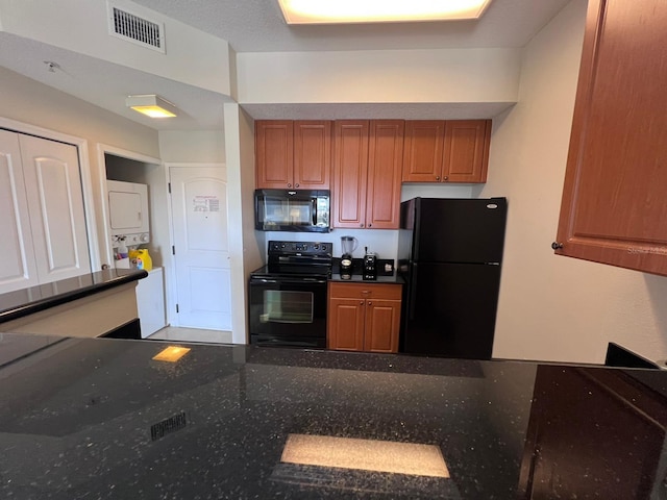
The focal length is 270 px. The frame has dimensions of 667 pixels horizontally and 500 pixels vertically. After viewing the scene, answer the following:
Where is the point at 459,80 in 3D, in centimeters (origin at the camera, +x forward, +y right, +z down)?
(203, 94, -127)

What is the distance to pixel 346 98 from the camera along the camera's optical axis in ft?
6.90

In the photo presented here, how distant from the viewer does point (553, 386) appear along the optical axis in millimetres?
657

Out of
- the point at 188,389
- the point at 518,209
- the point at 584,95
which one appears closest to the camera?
the point at 188,389

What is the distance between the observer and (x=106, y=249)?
8.26 ft

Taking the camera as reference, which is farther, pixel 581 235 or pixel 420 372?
pixel 581 235

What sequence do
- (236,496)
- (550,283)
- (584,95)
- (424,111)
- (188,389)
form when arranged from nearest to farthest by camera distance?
(236,496) < (188,389) < (584,95) < (550,283) < (424,111)

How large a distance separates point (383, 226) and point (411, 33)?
4.79 ft

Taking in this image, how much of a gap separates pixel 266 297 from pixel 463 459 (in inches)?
85.5

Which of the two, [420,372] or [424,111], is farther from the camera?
[424,111]

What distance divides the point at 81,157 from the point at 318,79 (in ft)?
6.82

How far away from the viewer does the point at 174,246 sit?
3201 mm

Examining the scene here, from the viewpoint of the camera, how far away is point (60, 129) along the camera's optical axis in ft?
6.93

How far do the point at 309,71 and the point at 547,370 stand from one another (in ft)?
7.61

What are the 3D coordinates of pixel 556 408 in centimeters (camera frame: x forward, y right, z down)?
(58, 48, 34)

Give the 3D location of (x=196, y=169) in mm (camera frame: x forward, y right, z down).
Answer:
(3068, -1556, -917)

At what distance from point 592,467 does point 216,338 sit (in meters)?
3.30

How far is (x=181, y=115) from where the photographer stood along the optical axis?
8.17ft

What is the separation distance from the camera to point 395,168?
99.0 inches

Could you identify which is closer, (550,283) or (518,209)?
(550,283)

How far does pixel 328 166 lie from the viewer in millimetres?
2553

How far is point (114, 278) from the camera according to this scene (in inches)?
47.3

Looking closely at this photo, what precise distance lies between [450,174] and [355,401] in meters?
2.38
